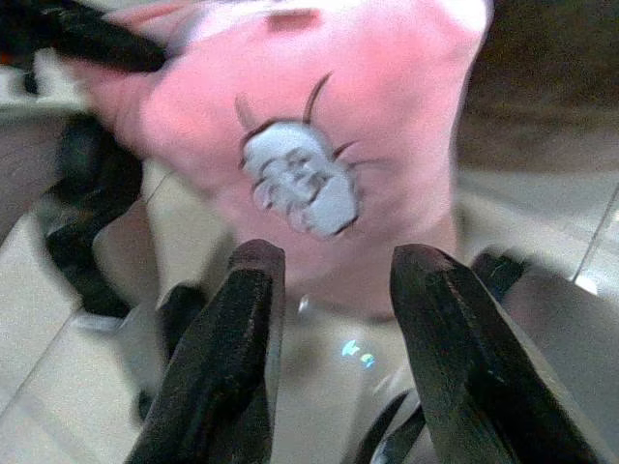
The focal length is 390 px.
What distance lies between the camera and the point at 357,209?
24.6 centimetres

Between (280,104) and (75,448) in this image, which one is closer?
(280,104)

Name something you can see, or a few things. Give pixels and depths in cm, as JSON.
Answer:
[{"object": "pillow", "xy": [309, 146], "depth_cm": 21.8}]

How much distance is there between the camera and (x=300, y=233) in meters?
0.278

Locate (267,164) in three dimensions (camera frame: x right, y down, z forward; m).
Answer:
(-0.024, -0.038, 0.235)

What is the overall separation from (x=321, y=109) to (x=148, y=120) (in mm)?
121

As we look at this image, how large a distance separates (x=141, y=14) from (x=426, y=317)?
0.259 m

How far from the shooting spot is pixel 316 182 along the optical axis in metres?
0.234

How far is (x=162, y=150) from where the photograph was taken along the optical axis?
262 millimetres

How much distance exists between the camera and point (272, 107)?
0.694ft

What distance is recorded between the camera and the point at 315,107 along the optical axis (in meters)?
0.202

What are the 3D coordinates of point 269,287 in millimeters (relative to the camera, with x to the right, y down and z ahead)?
(-7, 11, 73)

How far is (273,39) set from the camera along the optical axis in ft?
0.651

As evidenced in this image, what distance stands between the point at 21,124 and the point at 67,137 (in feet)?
0.088

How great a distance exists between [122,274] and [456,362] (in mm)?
345

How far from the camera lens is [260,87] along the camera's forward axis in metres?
0.209

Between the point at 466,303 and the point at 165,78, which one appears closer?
the point at 466,303

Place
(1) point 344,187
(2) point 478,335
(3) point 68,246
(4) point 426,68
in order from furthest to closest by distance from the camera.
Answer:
(3) point 68,246 > (1) point 344,187 > (4) point 426,68 > (2) point 478,335
